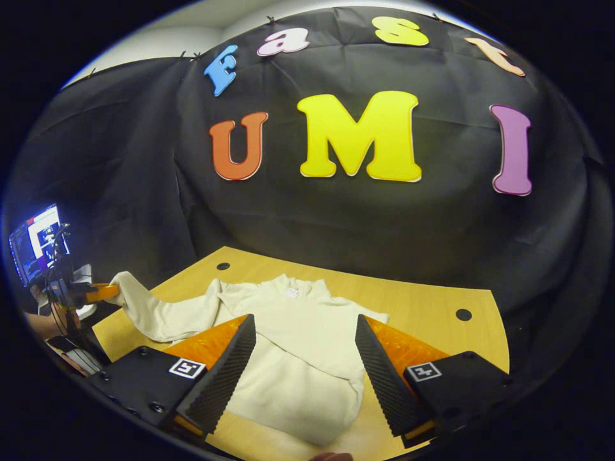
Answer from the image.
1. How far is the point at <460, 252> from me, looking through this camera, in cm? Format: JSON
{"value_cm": 49.1}
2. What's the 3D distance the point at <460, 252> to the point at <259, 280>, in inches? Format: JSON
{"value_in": 25.8}
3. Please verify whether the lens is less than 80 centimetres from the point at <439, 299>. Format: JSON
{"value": true}
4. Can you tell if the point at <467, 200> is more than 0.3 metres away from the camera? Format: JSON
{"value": true}
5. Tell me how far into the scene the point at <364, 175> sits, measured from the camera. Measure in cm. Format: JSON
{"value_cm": 54.6}
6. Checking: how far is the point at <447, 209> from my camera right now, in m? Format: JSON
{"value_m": 0.471}
